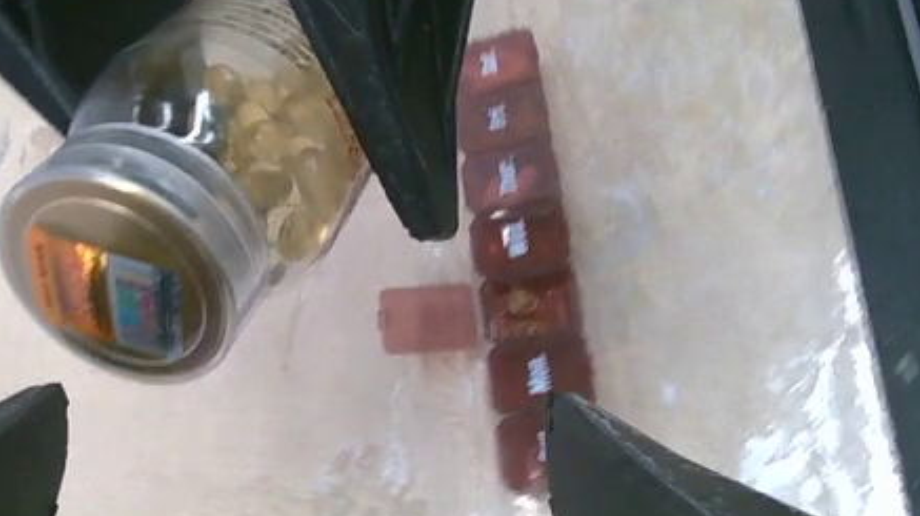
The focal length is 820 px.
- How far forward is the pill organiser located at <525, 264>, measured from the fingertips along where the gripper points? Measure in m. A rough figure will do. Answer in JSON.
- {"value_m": 0.14}
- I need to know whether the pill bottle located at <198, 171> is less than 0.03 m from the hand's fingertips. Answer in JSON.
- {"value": false}
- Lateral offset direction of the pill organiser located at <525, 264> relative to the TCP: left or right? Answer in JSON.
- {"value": "right"}
